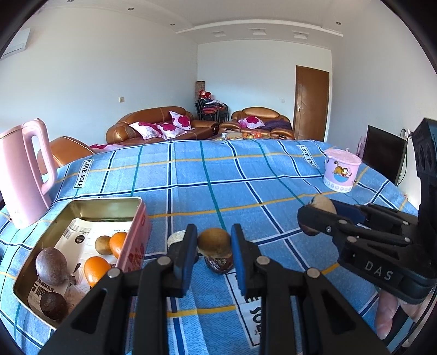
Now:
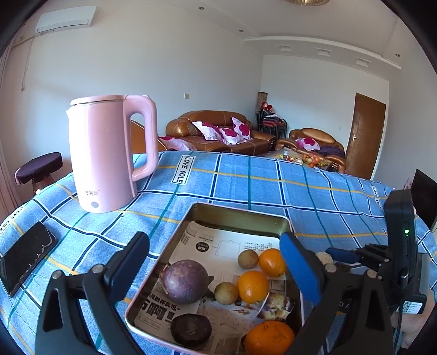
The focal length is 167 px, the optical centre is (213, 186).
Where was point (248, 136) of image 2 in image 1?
[189, 127]
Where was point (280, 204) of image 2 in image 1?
[165, 185]
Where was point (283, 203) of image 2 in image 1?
[168, 184]
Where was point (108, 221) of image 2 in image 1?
[28, 232]
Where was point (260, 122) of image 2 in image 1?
[200, 110]
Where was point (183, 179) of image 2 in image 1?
[82, 183]
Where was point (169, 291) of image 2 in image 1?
[38, 274]
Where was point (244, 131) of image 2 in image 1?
[183, 123]
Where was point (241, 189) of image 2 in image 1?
[127, 180]
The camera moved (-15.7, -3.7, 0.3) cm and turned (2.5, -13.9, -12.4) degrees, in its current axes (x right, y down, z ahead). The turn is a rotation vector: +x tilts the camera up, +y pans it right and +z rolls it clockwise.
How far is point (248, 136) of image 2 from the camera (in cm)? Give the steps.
Match in image 1: (189, 127)
Lens distortion: small
With the camera's turn undone = (189, 127) rotated by (-2.5, 13.9, 12.4) degrees = (242, 135)
Disparity in x = 242 - 248 = -6 px, too small to triangulate
Depth ≈ 302.6 cm
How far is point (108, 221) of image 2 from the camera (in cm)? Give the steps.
Match in image 1: (28, 232)
Lens distortion: too large to triangulate
Depth ≈ 24.9 cm
